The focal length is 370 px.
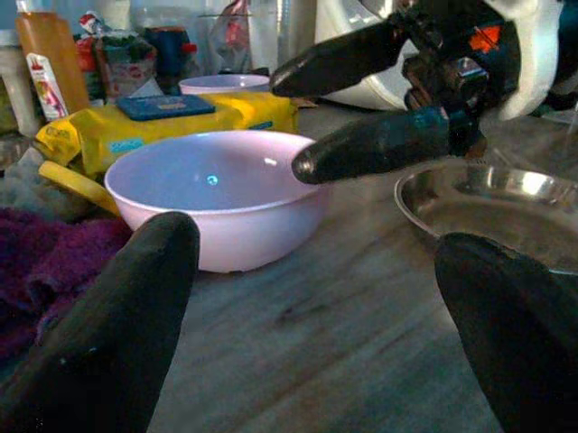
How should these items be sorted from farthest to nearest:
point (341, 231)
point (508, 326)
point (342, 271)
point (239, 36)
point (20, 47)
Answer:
1. point (239, 36)
2. point (20, 47)
3. point (341, 231)
4. point (342, 271)
5. point (508, 326)

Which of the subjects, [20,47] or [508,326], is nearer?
[508,326]

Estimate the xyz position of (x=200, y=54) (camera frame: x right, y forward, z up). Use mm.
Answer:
(-163, 634, 290)

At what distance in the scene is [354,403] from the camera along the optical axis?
6.02 inches

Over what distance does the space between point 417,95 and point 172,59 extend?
502 mm

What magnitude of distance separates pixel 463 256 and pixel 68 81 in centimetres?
47.6

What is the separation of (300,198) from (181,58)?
1.682 ft

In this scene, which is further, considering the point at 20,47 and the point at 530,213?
the point at 20,47

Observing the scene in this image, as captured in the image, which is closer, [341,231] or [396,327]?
[396,327]

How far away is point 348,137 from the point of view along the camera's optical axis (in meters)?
0.142

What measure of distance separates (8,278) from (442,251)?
20.8 centimetres

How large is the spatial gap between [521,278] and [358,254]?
17.7 cm

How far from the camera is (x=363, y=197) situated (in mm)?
322

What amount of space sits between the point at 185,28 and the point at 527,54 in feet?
1.967

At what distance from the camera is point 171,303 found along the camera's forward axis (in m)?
0.078

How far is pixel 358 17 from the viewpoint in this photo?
0.556 m

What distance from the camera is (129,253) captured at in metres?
0.072

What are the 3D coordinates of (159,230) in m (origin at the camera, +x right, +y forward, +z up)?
(-0.030, 0.081, -0.003)

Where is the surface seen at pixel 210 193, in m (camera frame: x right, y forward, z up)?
(-0.061, 0.272, 0.018)

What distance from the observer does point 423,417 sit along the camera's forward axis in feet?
0.483

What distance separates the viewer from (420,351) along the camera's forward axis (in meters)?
0.176

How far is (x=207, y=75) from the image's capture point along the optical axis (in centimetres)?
64.5

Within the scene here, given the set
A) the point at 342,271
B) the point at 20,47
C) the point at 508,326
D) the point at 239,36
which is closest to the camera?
the point at 508,326
